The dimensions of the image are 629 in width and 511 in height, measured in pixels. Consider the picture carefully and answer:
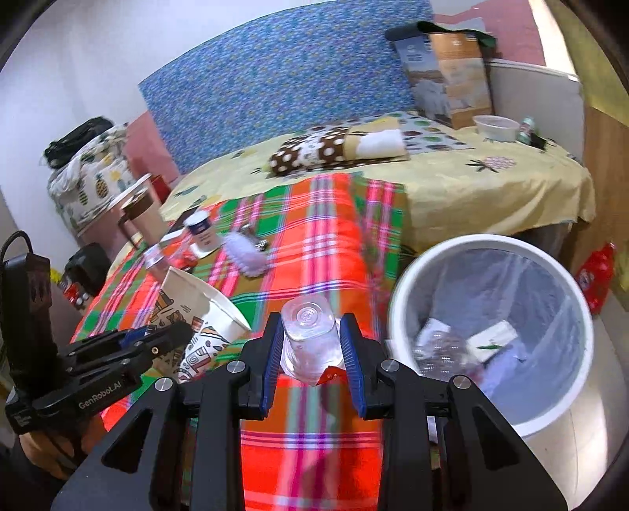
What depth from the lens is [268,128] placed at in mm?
1312

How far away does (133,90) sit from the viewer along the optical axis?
1016 mm

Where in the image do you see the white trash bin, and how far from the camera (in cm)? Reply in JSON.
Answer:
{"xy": [397, 299], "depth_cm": 22.8}

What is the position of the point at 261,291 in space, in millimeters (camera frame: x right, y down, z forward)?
(-56, 36, 290)

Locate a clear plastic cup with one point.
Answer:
(309, 334)

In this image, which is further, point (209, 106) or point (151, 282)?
point (209, 106)

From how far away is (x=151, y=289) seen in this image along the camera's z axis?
0.374 m

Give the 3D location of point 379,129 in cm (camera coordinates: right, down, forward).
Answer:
(24.1, -44.7, 70.3)

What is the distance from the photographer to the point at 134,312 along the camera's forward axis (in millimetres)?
340

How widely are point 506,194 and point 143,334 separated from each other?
30.76 inches

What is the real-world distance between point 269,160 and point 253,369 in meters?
0.854

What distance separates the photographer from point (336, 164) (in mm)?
762

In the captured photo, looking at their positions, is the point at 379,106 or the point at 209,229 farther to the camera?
the point at 379,106

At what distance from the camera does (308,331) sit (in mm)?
147

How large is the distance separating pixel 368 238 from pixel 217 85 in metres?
1.390

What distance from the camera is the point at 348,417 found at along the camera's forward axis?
6.22 inches

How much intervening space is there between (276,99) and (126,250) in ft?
3.759

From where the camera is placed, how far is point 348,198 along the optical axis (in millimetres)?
436

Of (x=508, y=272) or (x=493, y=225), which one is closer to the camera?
(x=508, y=272)
